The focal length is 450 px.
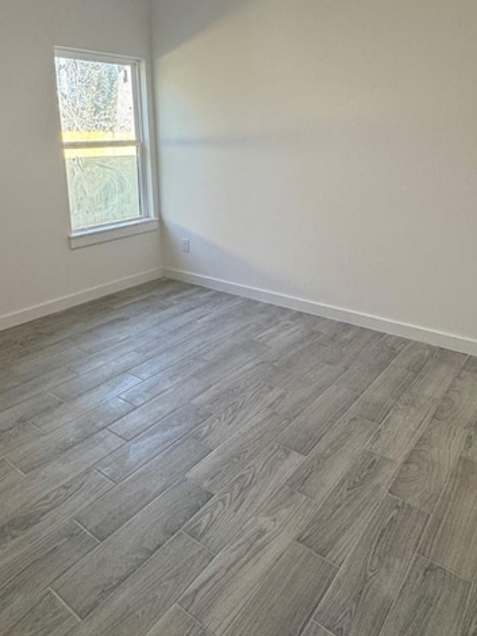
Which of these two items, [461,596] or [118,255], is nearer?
[461,596]

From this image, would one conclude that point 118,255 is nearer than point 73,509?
No

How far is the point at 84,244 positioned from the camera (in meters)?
3.76

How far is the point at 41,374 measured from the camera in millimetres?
2834

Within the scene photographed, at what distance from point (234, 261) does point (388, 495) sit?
238 cm

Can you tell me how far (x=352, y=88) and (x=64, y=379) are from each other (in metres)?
2.59

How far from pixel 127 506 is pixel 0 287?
7.11ft

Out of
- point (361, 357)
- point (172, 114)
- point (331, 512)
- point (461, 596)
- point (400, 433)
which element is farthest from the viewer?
point (172, 114)

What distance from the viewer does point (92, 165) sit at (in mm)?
3691

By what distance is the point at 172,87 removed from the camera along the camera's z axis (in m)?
3.66

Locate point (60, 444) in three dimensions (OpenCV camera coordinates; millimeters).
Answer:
(-819, 538, 2248)

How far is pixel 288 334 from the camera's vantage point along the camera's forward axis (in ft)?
10.6

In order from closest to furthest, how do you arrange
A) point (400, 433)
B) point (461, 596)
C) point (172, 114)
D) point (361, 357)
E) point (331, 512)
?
1. point (461, 596)
2. point (331, 512)
3. point (400, 433)
4. point (361, 357)
5. point (172, 114)

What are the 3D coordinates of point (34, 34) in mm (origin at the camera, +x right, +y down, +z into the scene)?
(-1491, -2066, 2923)

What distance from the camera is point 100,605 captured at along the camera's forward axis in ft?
5.18

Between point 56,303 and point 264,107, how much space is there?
2.28 m

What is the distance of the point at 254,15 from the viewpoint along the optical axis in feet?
9.73

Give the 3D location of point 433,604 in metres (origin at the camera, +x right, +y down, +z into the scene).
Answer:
(0.59, 0.82, 1.54)

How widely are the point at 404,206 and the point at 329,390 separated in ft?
4.22

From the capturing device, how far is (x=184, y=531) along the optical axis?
1.80m

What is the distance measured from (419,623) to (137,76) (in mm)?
4059

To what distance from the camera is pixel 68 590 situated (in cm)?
162
